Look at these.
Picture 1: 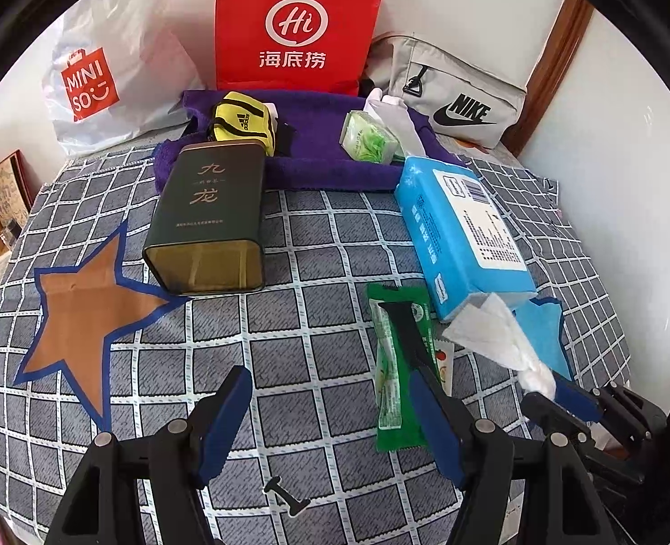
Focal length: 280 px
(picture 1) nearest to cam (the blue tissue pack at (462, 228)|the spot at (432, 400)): spot at (432, 400)
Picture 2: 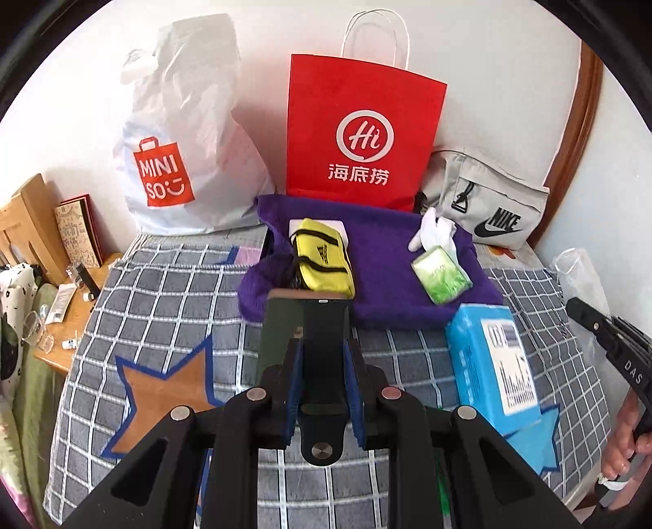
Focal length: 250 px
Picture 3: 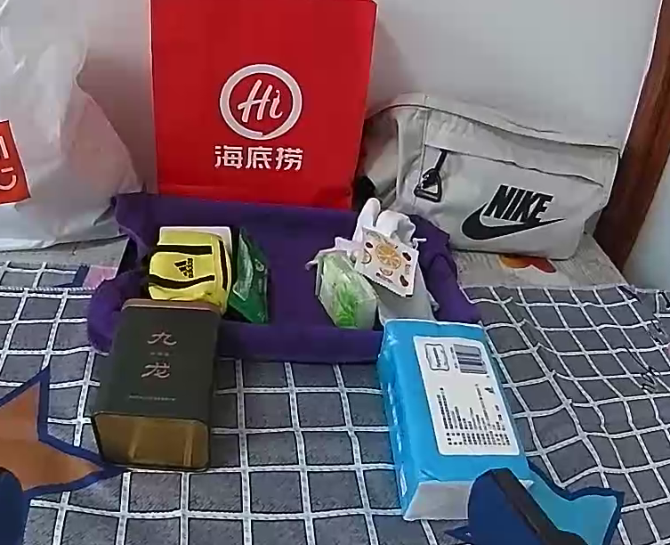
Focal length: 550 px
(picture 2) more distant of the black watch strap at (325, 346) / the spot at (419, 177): spot at (419, 177)
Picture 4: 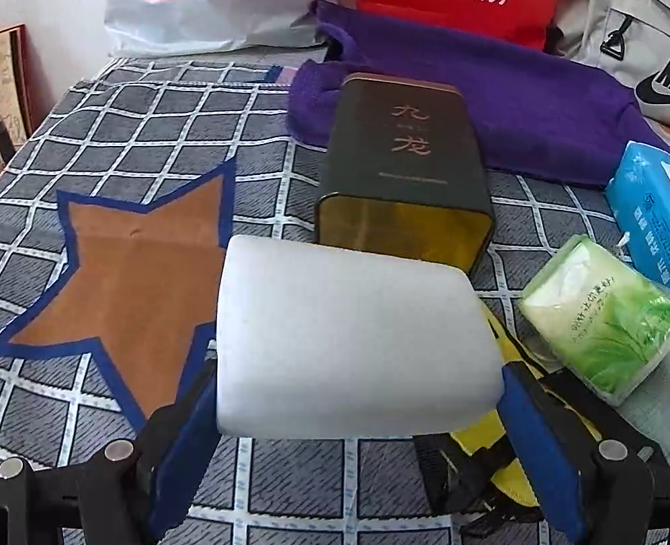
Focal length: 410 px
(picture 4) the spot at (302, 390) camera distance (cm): 9.1
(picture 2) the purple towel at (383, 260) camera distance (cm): 36.7
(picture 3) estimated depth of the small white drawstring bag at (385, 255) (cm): 52.9
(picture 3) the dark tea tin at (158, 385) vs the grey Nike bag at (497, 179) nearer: dark tea tin
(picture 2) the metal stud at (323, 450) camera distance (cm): 9.9
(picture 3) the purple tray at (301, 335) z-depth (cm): 45.6
